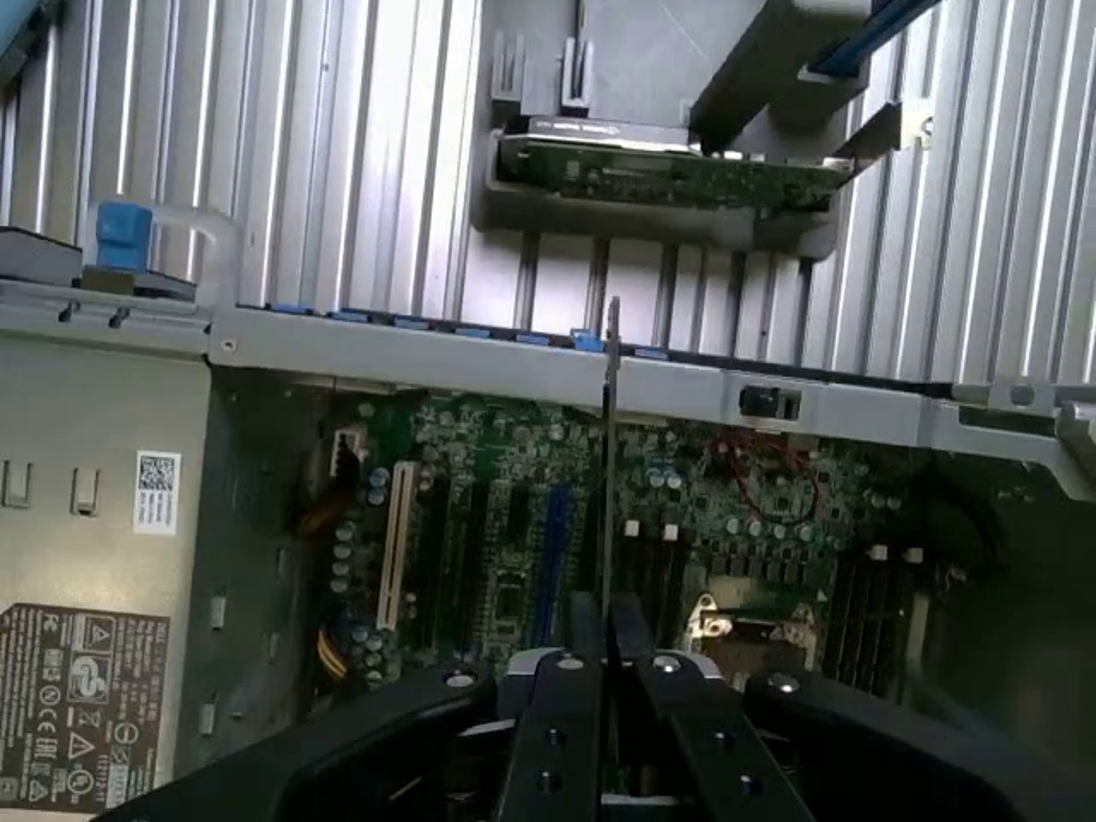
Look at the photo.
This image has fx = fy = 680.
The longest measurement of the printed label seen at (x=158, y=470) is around 2.5 cm.
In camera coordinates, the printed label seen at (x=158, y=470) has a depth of 20.6 cm.
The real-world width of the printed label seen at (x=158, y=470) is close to 1.2 cm.
